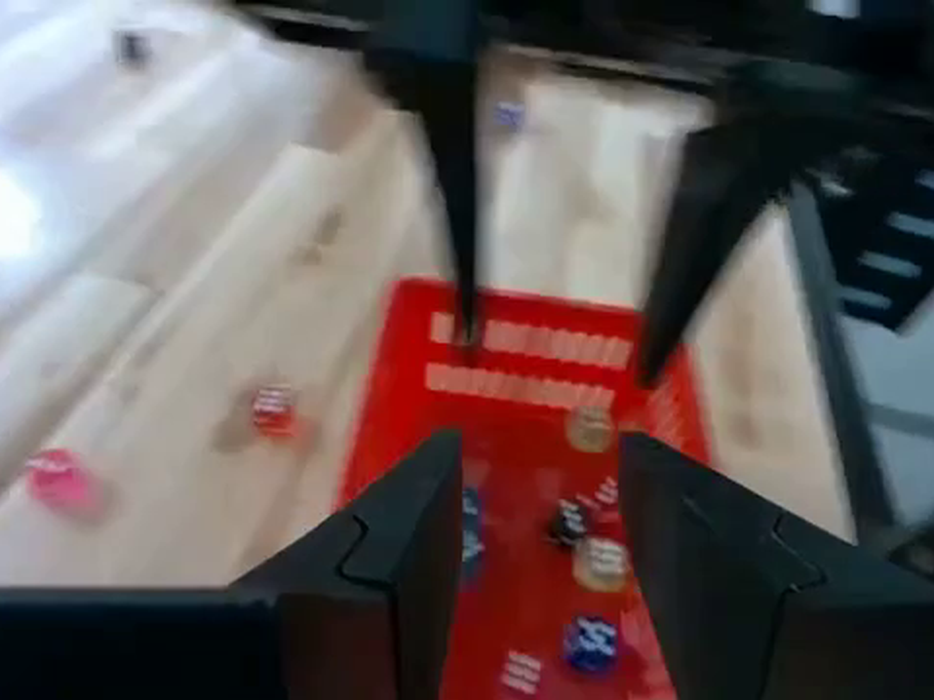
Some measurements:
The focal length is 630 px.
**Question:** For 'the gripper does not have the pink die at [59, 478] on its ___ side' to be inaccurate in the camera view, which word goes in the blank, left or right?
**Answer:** left

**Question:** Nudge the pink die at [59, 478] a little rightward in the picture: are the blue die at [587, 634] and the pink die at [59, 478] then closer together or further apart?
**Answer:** closer together

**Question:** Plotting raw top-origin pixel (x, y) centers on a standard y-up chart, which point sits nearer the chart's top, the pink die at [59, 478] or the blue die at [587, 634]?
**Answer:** the blue die

